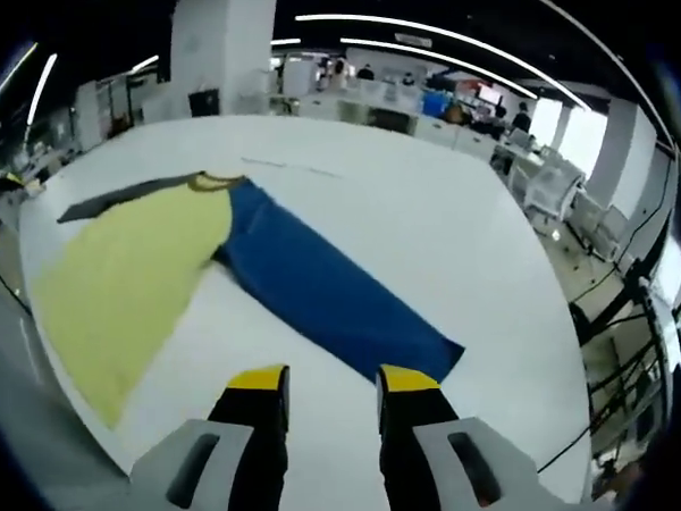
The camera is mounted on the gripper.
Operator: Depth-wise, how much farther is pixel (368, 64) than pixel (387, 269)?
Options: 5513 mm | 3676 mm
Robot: 5513 mm
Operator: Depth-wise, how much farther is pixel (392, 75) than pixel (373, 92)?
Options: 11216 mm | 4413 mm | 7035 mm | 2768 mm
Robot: 4413 mm
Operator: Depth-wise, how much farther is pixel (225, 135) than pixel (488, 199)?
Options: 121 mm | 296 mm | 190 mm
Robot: 190 mm
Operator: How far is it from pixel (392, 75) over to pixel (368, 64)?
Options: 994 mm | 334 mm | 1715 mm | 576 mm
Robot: 994 mm
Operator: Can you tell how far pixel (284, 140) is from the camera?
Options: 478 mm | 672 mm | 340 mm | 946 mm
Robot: 672 mm
